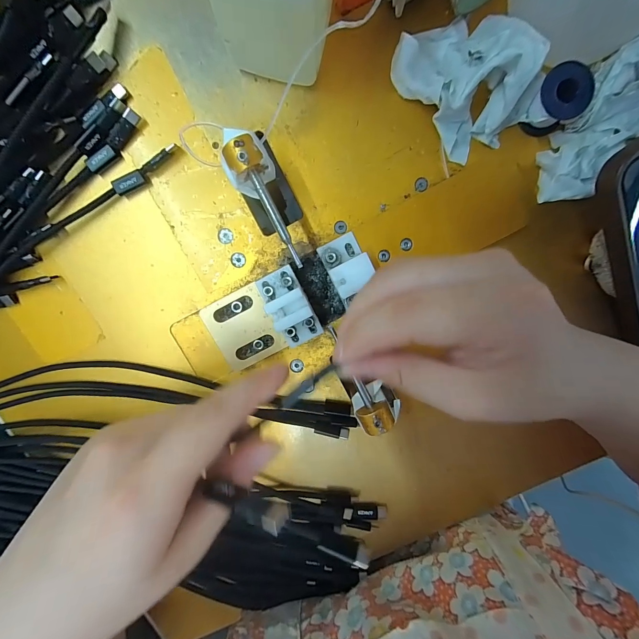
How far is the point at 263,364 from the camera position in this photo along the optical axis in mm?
221

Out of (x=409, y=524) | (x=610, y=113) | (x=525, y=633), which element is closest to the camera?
(x=525, y=633)

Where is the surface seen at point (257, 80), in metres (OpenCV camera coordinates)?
(-0.039, -0.150, 0.187)

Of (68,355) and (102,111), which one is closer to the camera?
(102,111)

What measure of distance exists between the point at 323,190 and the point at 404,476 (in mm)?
223

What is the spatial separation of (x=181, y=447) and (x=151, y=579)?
0.047 metres

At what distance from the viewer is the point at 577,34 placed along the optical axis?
0.155 metres

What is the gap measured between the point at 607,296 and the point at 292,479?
25.8 cm

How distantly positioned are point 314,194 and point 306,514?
239mm

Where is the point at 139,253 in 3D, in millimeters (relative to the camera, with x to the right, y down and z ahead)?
(-123, -45, 204)

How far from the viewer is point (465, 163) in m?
0.197

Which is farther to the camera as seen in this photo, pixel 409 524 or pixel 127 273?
pixel 409 524

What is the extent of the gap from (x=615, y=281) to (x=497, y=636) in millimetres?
218

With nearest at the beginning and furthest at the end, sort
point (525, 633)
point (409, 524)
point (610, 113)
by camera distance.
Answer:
point (525, 633) → point (610, 113) → point (409, 524)

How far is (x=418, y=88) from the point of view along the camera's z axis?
174 mm

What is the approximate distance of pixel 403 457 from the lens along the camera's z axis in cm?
23.2

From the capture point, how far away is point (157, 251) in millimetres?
204

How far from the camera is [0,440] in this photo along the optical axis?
22.0cm

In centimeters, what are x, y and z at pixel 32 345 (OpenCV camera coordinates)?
(-20.4, 1.8, 21.2)

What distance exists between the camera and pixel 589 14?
147mm

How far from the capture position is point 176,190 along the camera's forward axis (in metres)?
0.198

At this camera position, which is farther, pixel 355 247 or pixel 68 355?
pixel 68 355

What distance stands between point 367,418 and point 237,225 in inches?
5.91
